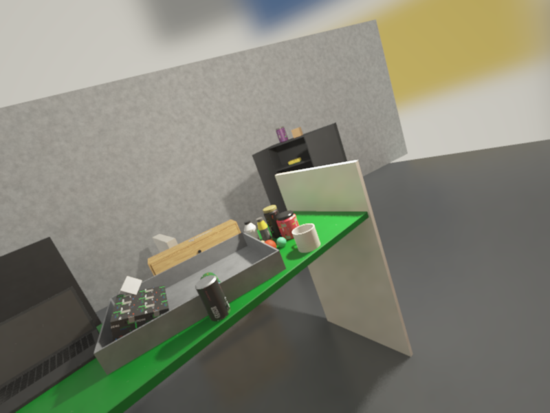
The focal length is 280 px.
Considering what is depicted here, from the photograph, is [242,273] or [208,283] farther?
[242,273]

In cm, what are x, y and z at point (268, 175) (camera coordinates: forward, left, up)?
(258.2, 6.1, 29.1)

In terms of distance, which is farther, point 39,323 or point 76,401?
point 39,323

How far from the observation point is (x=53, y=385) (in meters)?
0.804

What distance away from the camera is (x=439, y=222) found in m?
2.557

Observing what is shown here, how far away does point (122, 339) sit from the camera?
2.548ft

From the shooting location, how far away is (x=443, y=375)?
1263 mm

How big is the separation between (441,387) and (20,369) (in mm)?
1613

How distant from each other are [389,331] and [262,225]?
88.3 cm

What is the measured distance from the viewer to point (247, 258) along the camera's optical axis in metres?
1.188

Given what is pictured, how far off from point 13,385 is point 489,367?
71.05 inches

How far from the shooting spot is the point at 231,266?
1173 mm

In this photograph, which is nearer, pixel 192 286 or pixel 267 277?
pixel 267 277

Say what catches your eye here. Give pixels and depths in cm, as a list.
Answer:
- mug (306, 238): 103.1 cm
- block (130, 286): 99.8 cm
- bottle (263, 230): 125.7 cm
- can (212, 298): 80.3 cm

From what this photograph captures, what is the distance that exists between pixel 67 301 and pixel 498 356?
1819 millimetres

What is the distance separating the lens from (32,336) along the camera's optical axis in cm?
94.8

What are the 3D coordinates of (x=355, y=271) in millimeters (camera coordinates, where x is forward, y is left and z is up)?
(1444, -420, -338)

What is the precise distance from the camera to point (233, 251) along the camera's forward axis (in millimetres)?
1309
